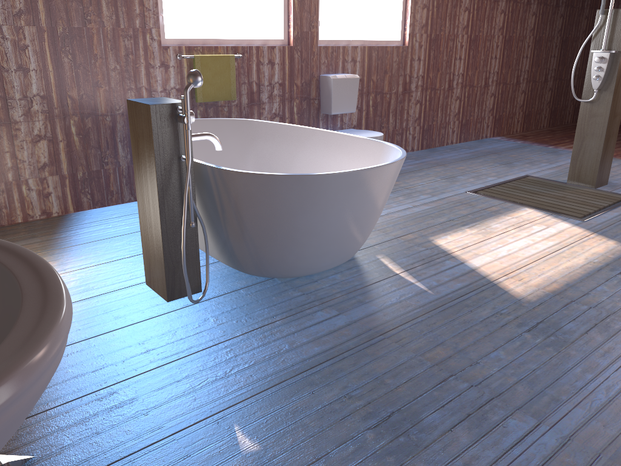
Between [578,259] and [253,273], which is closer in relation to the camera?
[253,273]

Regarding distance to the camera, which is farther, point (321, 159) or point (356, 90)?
point (356, 90)

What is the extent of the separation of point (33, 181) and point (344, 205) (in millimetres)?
2411

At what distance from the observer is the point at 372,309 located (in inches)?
102

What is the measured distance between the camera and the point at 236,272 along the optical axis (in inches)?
118

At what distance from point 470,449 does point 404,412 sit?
256 millimetres

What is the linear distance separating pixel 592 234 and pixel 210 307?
263cm

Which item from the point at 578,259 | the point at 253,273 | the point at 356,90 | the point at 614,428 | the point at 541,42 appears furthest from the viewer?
the point at 541,42

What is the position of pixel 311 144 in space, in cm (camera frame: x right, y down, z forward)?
(1, -61, 368)

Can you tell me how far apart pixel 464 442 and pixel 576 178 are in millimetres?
3836

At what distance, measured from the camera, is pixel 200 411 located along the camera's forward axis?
74.0 inches

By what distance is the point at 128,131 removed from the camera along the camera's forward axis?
4098mm

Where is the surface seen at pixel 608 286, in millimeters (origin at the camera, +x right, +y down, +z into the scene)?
(1589, 286, 2868)

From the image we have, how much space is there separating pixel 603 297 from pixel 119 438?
2.36 m

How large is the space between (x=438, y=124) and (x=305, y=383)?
198 inches

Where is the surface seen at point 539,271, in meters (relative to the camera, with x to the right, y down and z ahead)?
(1.30, 0.22, 3.05)

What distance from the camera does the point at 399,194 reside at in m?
4.54

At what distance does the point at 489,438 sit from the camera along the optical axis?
1765 mm

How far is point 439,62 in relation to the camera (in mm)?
6156

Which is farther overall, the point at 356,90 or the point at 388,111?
the point at 388,111

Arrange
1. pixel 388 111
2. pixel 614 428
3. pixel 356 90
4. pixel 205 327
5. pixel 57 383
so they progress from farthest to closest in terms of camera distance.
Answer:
pixel 388 111 > pixel 356 90 > pixel 205 327 > pixel 57 383 > pixel 614 428

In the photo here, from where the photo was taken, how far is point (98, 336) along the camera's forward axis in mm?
2344

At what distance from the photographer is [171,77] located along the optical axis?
420cm
